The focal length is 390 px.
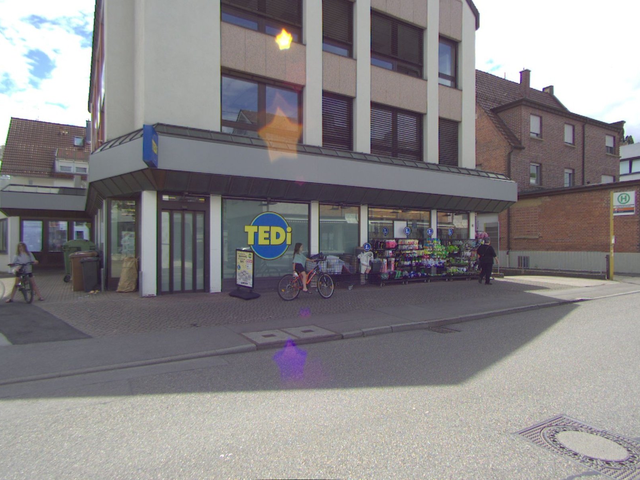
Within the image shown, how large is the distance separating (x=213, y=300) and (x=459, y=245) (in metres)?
9.78

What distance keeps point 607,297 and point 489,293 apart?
3.28 m

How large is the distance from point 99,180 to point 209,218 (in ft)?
10.1

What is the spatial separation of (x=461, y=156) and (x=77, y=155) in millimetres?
32236

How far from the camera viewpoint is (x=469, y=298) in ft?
34.7

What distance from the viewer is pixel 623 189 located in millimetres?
16405

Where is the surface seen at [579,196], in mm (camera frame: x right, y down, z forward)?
(13423, -2166, 21096)

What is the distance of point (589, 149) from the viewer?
29468mm

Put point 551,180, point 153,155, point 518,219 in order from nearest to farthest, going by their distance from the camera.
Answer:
point 153,155
point 518,219
point 551,180

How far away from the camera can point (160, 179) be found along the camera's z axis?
897cm

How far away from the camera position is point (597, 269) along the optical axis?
1719 cm

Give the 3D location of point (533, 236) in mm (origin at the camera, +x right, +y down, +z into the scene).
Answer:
(12198, -177, 23157)

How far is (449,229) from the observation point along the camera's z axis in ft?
49.4

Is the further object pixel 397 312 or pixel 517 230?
pixel 517 230

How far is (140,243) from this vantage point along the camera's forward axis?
9407mm

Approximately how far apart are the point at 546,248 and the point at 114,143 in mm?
22058

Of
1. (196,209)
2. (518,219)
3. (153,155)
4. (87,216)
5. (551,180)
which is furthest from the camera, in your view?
(551,180)

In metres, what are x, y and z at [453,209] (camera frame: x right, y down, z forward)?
(5.22, -1.13, 15.67)

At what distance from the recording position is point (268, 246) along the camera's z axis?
37.1 feet

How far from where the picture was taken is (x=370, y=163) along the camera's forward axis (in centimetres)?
1193

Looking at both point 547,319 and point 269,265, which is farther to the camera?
point 269,265

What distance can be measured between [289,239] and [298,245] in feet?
5.66
